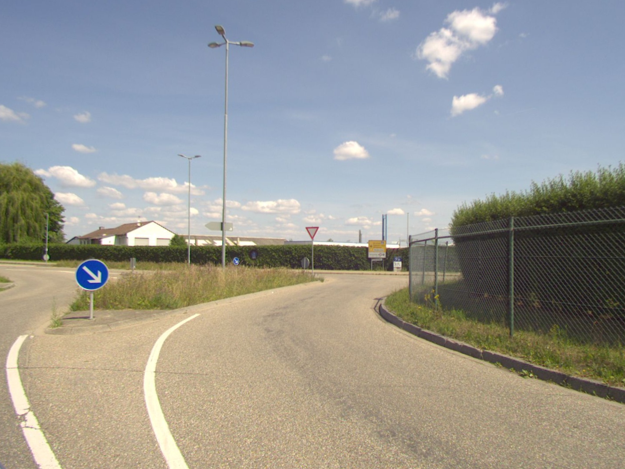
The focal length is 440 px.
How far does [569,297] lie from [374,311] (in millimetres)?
5618

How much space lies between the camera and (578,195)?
7780mm

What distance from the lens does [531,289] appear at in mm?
9423

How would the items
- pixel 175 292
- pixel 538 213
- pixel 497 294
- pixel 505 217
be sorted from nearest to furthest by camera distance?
pixel 538 213 → pixel 505 217 → pixel 497 294 → pixel 175 292

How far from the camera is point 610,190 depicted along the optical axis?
23.7 ft

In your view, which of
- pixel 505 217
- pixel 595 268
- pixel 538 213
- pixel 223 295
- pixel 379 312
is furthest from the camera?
pixel 223 295

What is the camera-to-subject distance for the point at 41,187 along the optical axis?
79941 millimetres

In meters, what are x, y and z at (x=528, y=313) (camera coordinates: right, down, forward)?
(4.54, 1.61, 9.08)

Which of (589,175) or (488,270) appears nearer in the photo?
(589,175)

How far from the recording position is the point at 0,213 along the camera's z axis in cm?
7258

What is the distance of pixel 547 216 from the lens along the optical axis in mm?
8434

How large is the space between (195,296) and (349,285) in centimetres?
1166

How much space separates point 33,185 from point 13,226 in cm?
848

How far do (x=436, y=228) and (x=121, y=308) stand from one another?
25.3ft

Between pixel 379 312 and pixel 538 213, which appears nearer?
pixel 538 213

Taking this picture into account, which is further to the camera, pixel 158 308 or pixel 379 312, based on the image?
pixel 379 312

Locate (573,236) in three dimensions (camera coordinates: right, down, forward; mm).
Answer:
(4808, 25, 7944)

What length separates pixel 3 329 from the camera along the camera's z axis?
340 inches

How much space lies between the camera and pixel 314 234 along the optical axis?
2569 centimetres

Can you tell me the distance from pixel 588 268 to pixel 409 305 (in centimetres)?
505

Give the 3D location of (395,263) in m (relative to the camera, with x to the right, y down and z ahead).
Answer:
(8.09, 2.77, 42.65)

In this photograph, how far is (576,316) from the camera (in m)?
8.16

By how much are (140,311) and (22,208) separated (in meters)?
80.3
